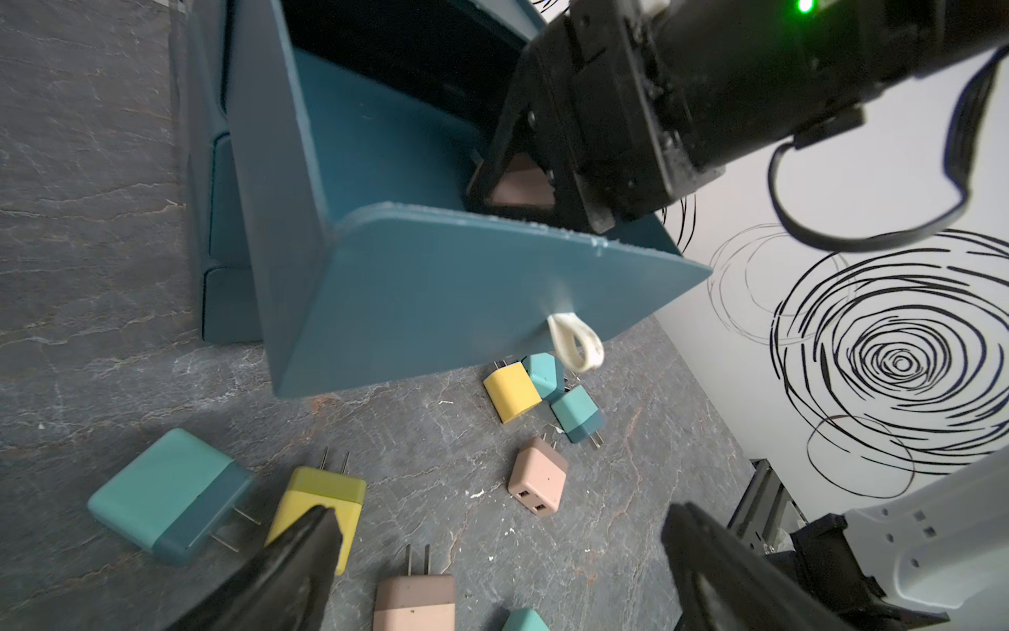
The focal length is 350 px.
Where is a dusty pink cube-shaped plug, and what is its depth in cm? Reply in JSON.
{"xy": [537, 474], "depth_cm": 29.1}
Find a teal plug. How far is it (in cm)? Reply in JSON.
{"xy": [166, 500], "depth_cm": 15.9}
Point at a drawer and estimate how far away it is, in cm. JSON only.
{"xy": [401, 285], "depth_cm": 7.7}
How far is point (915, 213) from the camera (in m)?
0.499
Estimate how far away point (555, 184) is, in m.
0.141
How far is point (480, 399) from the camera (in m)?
0.331
